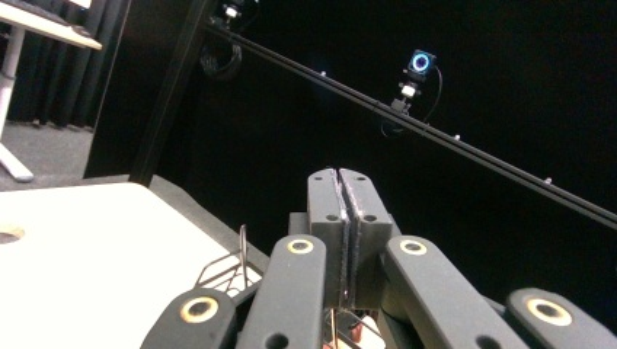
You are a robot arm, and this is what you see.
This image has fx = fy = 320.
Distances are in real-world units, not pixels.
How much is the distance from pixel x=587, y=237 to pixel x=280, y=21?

4.5 feet

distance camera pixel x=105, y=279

1.2 feet

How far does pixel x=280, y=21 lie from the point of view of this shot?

4.5 feet

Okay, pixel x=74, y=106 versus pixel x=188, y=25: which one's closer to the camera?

pixel x=188, y=25

